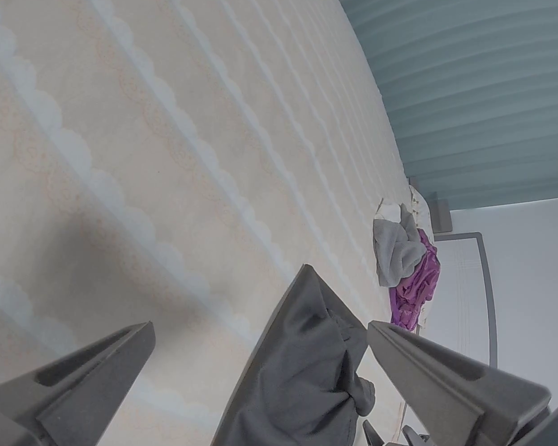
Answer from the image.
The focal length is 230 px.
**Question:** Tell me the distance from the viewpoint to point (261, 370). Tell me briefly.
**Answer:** Roughly 17.9 cm from the viewpoint.

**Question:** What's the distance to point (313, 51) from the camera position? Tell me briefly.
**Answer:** About 37.7 cm.

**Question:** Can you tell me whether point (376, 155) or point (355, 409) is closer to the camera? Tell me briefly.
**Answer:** Going with point (355, 409).

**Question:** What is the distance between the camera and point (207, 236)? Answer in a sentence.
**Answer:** That's 16.5 cm.

